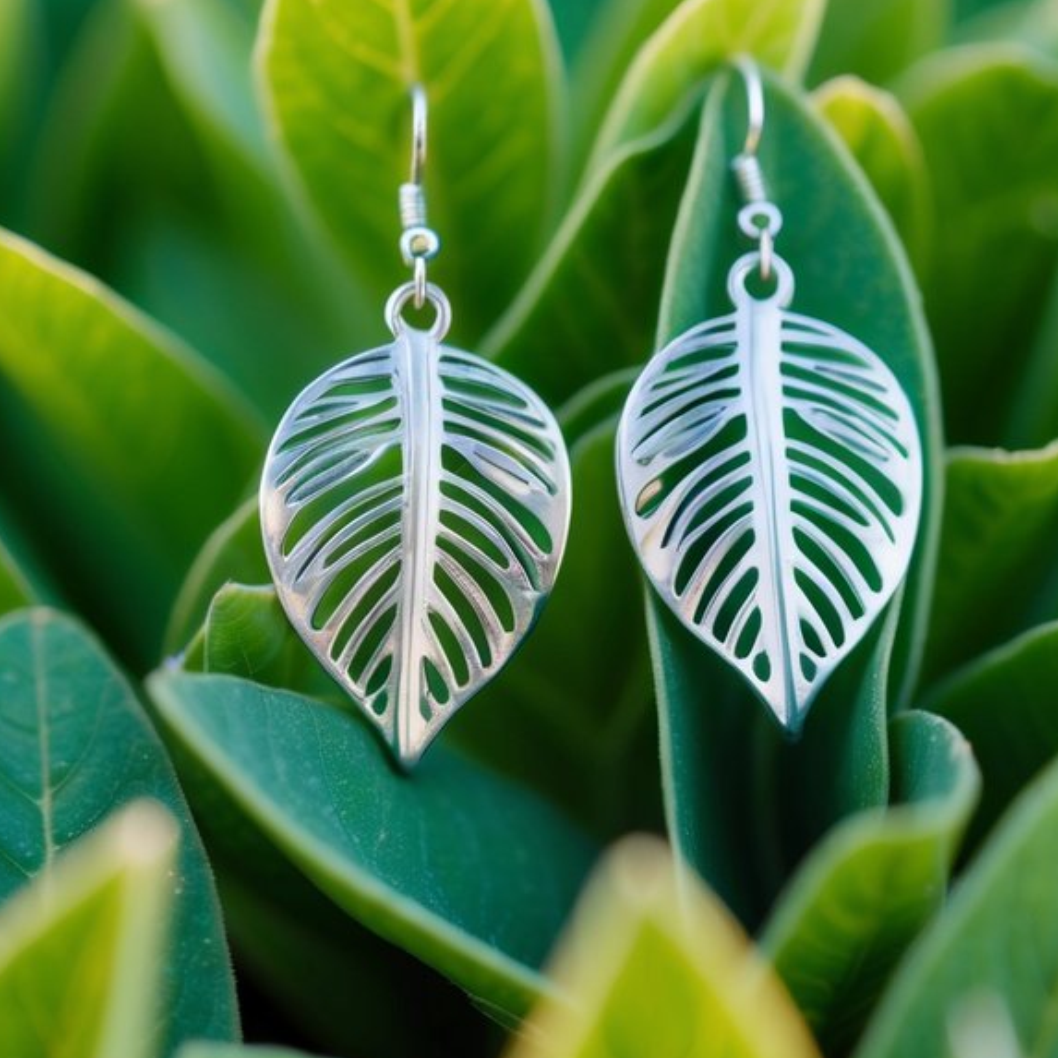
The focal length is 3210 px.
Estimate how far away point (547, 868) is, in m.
0.23
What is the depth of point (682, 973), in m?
0.18
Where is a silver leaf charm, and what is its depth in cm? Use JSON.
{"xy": [770, 488], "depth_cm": 23.2}
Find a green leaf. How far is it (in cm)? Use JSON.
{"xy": [697, 680], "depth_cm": 22.9}
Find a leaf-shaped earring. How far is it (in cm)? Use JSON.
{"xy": [416, 506], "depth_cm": 23.2}
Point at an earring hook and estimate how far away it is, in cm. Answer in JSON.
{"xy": [754, 174], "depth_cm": 23.0}
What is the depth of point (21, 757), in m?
0.22
